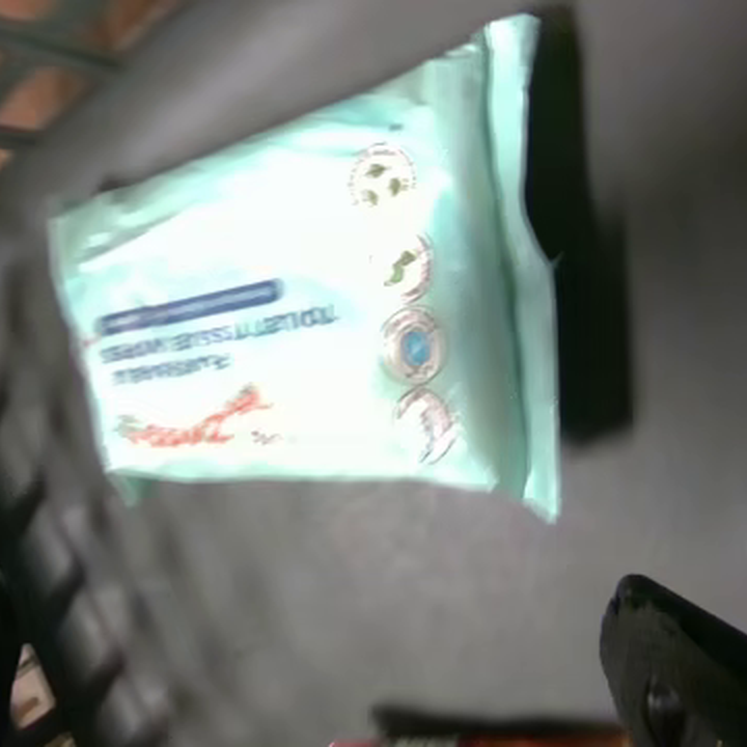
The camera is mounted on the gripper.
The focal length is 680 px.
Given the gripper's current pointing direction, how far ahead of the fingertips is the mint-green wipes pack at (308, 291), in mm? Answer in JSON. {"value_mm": 55}
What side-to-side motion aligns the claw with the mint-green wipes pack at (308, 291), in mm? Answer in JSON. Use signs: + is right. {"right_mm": 1}
